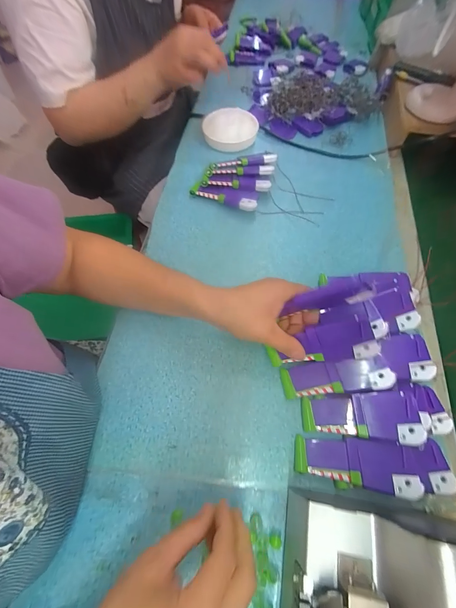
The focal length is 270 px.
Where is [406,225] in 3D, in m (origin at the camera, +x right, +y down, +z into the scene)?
(0.313, -0.138, 0.480)

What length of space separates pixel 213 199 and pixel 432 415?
0.431 metres

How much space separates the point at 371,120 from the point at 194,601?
81.4cm

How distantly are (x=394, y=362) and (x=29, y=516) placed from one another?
36.6cm

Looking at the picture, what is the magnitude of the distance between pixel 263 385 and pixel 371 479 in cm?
14.2

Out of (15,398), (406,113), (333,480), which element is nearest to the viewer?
(15,398)

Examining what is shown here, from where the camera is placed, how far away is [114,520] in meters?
0.277

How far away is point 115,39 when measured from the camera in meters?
0.487

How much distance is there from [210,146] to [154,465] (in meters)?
0.535

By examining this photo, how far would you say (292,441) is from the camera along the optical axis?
12.27 inches

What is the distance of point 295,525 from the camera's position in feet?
0.902

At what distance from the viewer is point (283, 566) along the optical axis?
0.855ft

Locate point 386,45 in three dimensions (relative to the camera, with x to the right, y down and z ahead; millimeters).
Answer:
(412, -674, 716)

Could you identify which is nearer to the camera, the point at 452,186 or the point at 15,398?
the point at 15,398

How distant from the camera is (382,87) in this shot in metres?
0.680

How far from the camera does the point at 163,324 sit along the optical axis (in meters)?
0.376

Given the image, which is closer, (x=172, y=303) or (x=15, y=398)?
(x=15, y=398)

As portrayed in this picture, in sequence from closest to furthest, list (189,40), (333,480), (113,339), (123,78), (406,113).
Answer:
(333,480)
(113,339)
(189,40)
(123,78)
(406,113)

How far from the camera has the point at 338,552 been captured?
0.685ft

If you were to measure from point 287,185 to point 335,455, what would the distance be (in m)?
0.423

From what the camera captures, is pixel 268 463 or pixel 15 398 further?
pixel 268 463

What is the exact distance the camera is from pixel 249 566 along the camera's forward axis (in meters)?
0.197

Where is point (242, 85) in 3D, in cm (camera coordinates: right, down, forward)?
(3.7, -55.6, 69.9)
